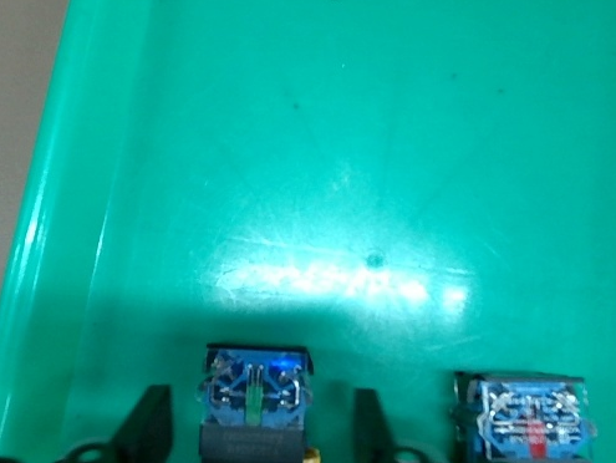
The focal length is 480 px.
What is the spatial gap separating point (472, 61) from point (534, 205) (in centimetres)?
6.5

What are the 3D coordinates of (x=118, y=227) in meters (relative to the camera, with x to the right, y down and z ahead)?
(-0.074, -0.002, 0.186)

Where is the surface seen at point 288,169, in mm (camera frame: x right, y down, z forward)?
(-8, -24, 192)

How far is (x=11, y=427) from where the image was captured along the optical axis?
6.04 inches

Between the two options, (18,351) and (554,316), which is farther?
(554,316)

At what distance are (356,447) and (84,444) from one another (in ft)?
0.247

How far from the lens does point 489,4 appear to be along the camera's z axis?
205 millimetres

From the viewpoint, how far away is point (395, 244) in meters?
0.188

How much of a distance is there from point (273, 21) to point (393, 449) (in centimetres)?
16.8

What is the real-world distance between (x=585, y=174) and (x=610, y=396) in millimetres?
86

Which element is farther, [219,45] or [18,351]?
[219,45]

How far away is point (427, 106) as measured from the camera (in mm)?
197

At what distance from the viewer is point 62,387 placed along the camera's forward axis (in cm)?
17.2

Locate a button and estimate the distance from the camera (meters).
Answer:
(254,416), 0.146 meters

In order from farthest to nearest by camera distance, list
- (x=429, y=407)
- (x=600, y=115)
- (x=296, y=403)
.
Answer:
(x=600, y=115)
(x=429, y=407)
(x=296, y=403)

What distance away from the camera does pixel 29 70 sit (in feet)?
0.645

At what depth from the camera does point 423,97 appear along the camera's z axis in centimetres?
19.8

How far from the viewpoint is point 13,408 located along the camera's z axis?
153mm
